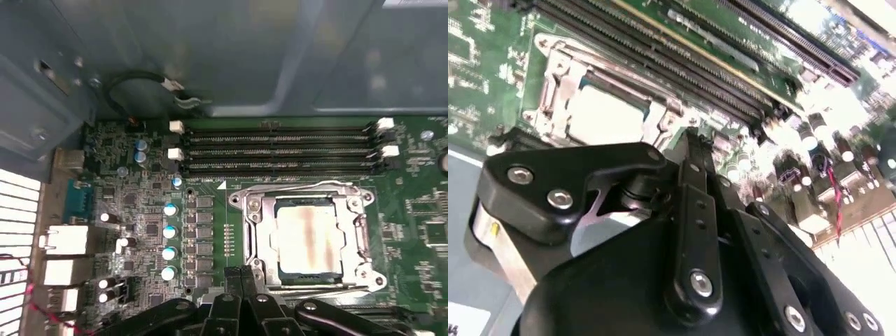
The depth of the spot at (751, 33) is 133 millimeters.
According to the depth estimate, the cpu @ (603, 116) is 168 millimeters from the camera.
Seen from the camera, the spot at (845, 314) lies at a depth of 76 millimeters.
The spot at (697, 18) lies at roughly 130 millimeters from the camera.
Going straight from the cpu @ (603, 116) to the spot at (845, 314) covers 147 millimeters.
